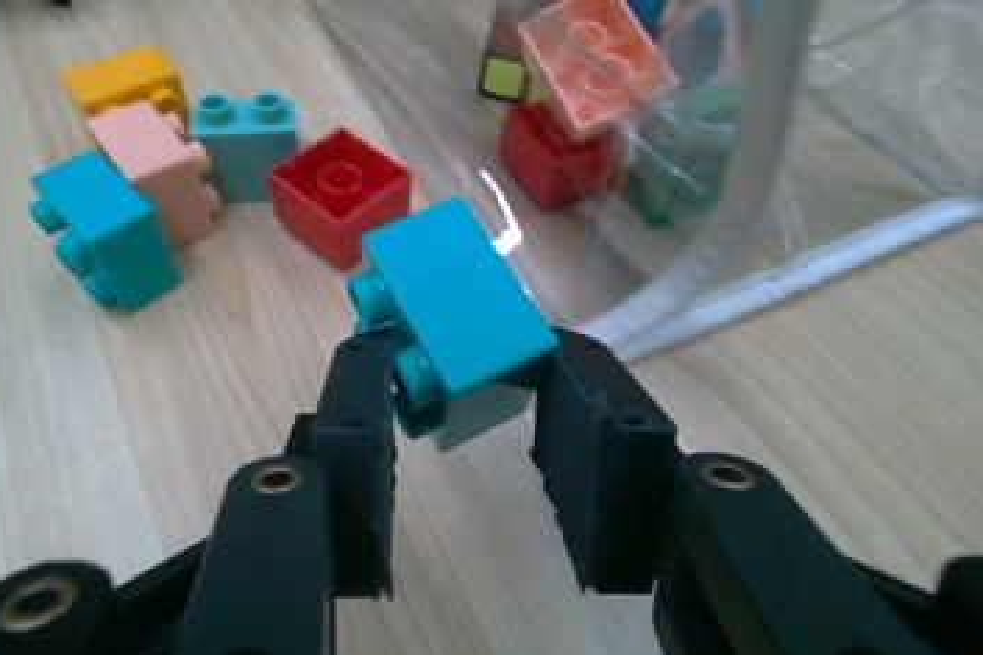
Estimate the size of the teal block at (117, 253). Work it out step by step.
Actual size ≈ 4.3 cm
Edge pixels: (62, 163), (148, 303)
Apparent size = √((148 - 62)² + (303 - 163)²) = 164 px
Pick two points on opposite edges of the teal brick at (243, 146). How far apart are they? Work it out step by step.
Actual size ≈ 3.2 cm
Edge pixels: (243, 101), (243, 202)
Apparent size = 202 - 101 = 101 px
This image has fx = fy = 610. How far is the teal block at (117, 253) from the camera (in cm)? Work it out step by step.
Depth = focal length × actual size / apparent size = 610 × 4.3 / 164 = 16.0 cm
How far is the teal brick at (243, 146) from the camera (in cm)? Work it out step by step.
Depth = focal length × actual size / apparent size = 610 × 3.2 / 101 = 19.3 cm
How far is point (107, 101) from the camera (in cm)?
18.4
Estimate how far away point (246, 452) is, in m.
0.15
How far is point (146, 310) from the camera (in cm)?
17.8
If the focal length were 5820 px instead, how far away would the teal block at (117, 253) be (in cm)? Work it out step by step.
Depth = focal length × actual size / apparent size = 5820 × 4.3 / 164 = 152.6 cm
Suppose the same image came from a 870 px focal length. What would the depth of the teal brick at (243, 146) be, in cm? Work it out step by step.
Depth = focal length × actual size / apparent size = 870 × 3.2 / 101 = 27.6 cm
